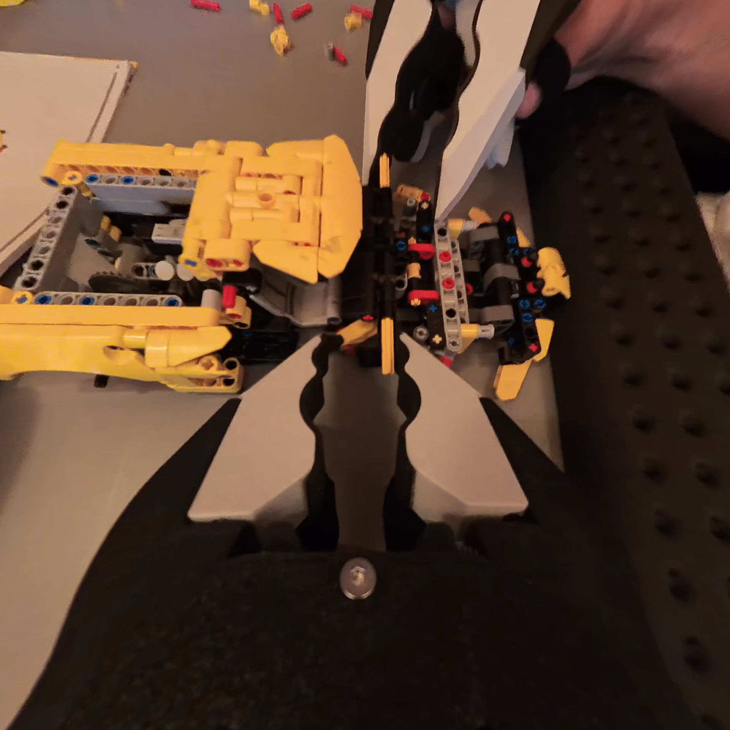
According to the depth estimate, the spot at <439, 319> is 14 cm from the camera.
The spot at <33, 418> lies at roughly 15 cm from the camera.
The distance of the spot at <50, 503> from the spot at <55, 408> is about 4 cm.
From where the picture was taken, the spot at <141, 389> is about 15 cm away.
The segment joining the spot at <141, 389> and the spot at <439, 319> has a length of 15 cm.
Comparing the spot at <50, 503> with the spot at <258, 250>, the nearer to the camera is the spot at <258, 250>.
